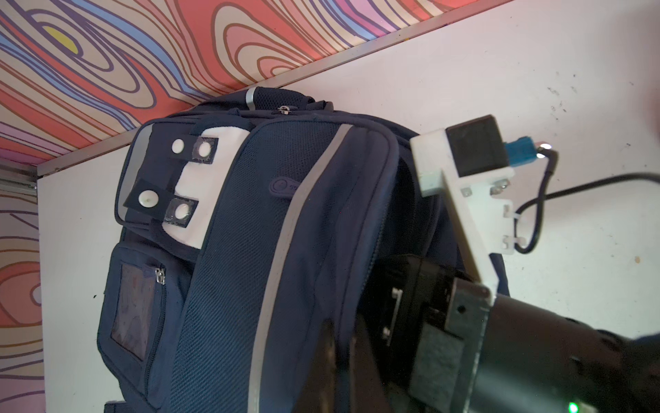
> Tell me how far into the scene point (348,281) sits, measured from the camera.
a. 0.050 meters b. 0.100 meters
b. 0.100 meters
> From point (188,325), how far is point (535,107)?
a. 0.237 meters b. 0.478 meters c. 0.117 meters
b. 0.478 meters
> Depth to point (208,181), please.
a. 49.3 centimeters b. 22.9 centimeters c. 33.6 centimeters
b. 22.9 centimeters
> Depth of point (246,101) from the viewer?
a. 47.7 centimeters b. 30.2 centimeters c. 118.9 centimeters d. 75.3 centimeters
b. 30.2 centimeters
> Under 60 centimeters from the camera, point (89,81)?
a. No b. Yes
b. Yes
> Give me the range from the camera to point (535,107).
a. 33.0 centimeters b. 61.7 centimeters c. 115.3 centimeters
a. 33.0 centimeters
